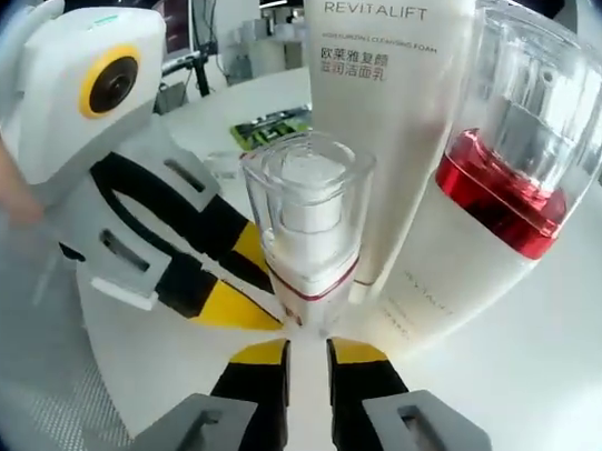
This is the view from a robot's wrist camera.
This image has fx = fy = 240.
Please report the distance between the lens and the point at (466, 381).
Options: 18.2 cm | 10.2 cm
10.2 cm

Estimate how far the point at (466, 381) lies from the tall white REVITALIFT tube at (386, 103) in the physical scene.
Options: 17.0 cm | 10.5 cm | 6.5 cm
17.0 cm

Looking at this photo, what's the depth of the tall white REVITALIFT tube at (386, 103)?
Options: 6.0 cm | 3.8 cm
6.0 cm

